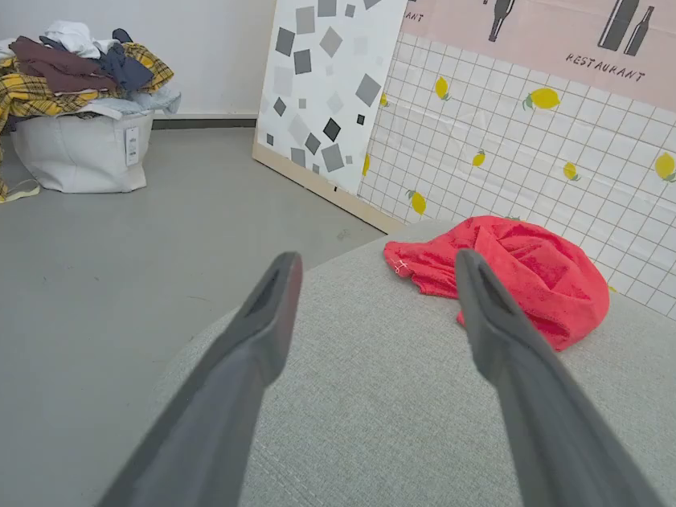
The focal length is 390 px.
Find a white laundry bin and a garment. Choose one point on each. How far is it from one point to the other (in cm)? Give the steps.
White laundry bin: at (76, 156), depth ≈ 105.2 cm
Garment: at (72, 74), depth ≈ 94.3 cm
Difference across the image ≈ 19.4 cm
Depth difference = 105.2 - 94.3 = 10.9 cm
Distance = √(difference across the image² + depth difference²) = √(19.4² + 10.9²) = 22.3 cm
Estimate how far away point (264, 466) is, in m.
0.248
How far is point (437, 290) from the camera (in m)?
0.412
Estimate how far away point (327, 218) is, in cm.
134.0
